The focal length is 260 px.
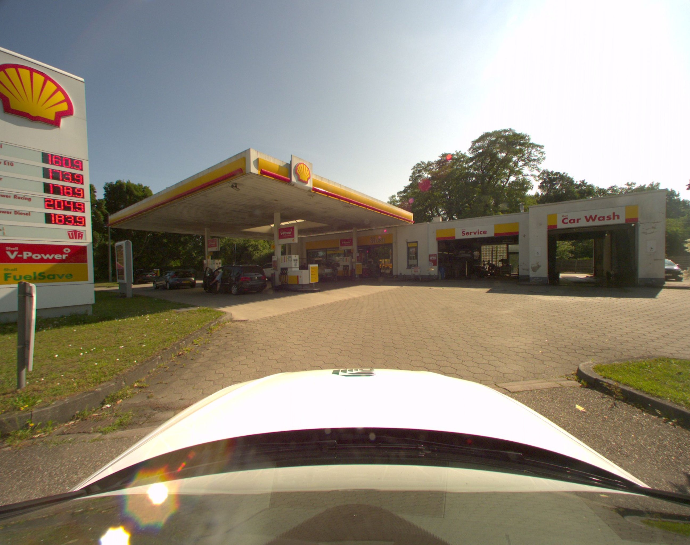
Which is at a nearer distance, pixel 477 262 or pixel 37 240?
pixel 37 240

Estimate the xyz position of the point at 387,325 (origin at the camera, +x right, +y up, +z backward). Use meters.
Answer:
(0.96, -1.36, -6.54)

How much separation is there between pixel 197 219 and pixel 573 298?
815 inches

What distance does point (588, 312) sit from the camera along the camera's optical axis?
721cm

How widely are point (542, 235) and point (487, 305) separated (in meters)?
9.25

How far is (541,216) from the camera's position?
48.5 feet

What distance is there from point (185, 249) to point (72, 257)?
30907mm

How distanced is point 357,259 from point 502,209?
28957 millimetres

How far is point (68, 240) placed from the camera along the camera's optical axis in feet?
24.3

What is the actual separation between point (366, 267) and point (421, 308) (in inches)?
602

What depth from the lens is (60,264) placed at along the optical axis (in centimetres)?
730

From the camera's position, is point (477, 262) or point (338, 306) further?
point (477, 262)

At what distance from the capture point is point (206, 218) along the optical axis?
685 inches

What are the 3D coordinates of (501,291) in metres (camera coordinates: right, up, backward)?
(7.00, -0.94, -11.90)

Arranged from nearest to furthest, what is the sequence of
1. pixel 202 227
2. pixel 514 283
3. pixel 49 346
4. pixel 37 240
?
pixel 49 346 < pixel 37 240 < pixel 514 283 < pixel 202 227

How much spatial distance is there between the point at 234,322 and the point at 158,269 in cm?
3630

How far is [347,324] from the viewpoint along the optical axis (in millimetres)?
6858

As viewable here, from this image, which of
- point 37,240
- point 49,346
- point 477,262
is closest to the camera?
point 49,346

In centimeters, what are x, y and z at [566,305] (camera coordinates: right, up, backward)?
(692, -110, -822)

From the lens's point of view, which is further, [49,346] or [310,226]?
[310,226]

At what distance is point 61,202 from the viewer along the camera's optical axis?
24.0ft

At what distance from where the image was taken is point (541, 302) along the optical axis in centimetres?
885

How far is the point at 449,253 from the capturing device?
2445 cm
